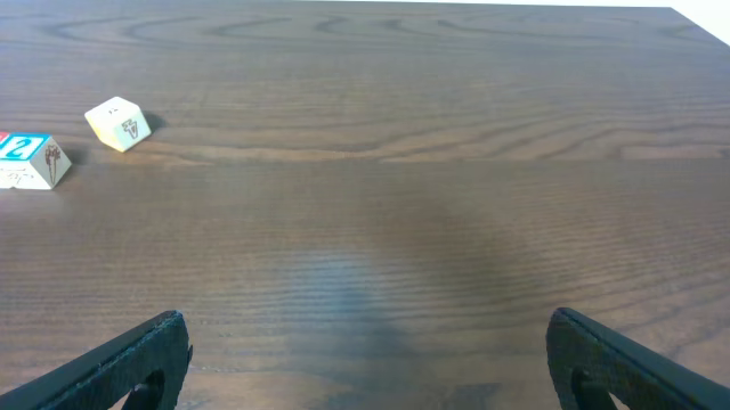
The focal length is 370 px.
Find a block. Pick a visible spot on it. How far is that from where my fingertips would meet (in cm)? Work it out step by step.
Where the fingertips would meet: pixel (360, 339), depth ~ 9.5 cm
Block: pixel (118, 123), depth ~ 29.6 cm
Ahead = object depth - fingertip depth = 29.6 - 9.5 = 20.1 cm
Right of the fingertips ~ -19.6 cm
Down from the fingertips ~ -9.9 cm
Straight-line distance = sqrt(ahead**2 + right**2 + down**2) = sqrt(20.1**2 + (-19.6)**2 + (-9.9)**2) = 29.8 cm
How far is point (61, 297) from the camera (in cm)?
22.7
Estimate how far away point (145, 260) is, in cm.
24.7
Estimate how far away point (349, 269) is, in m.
0.250
